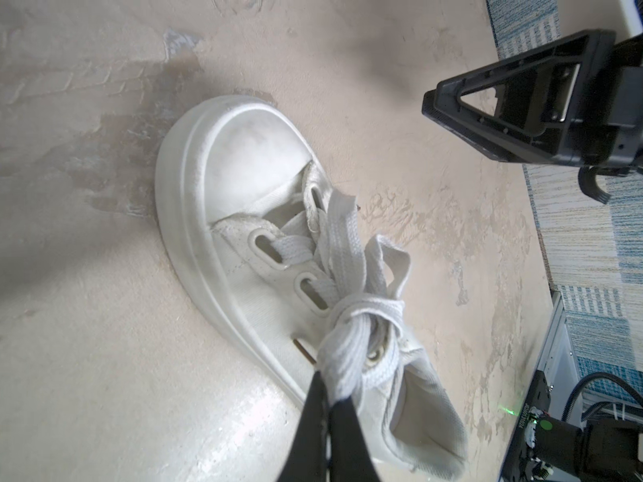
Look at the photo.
What is the depth value of point (x=485, y=299)?
A: 818mm
B: 381mm
C: 178mm

B

What's the depth to point (x=609, y=60)?
A: 225mm
B: 141mm
C: 360mm
D: 88mm

B

Check whether the distance from the camera to point (x=29, y=104) exceeds 200mm.
A: Yes
B: No

B

what depth is point (x=246, y=415) at
A: 178mm
B: 62mm
C: 126mm
D: 88mm

A

Depth of point (x=514, y=433) from the viewer?
A: 269mm
B: 420mm

B

Quick one: depth of point (x=29, y=438)?
A: 124mm
B: 267mm

A

Range to point (x=86, y=176)?
A: 41mm
B: 74mm
C: 136mm
D: 22mm

C

